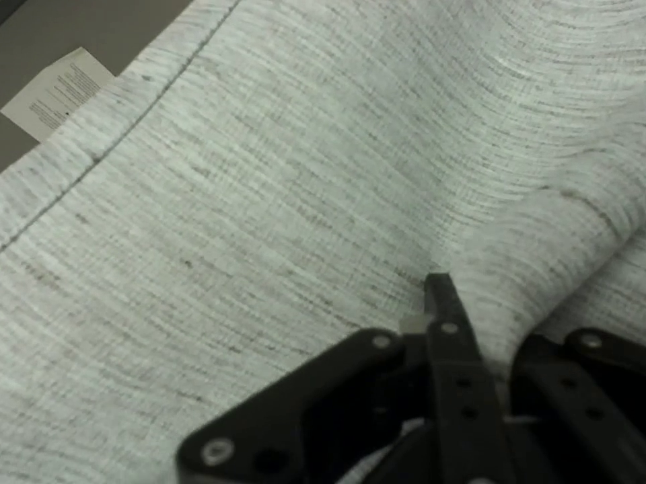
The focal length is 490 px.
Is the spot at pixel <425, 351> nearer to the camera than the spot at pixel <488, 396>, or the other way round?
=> the spot at pixel <488, 396>
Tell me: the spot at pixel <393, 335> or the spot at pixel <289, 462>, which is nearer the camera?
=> the spot at pixel <289, 462>
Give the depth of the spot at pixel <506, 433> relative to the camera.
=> approximately 82 mm
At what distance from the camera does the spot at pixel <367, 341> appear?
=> approximately 119 mm
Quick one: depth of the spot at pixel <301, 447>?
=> approximately 90 mm
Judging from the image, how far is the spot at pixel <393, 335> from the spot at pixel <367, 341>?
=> approximately 7 mm
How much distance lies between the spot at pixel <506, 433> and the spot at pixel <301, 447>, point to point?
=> approximately 36 mm
